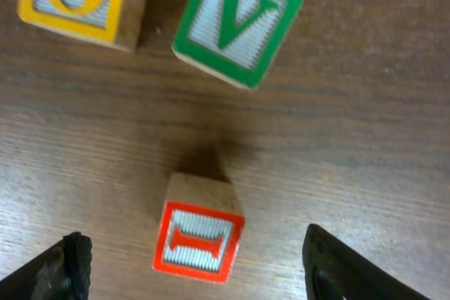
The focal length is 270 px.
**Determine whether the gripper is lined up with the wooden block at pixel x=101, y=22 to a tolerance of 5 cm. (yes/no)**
no

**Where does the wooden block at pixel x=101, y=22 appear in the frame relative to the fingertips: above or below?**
In the frame, the wooden block at pixel x=101, y=22 is above the fingertips.

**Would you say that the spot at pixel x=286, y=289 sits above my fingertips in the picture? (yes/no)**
No.

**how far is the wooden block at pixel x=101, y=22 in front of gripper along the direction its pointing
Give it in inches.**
I'd say 0.8 in.

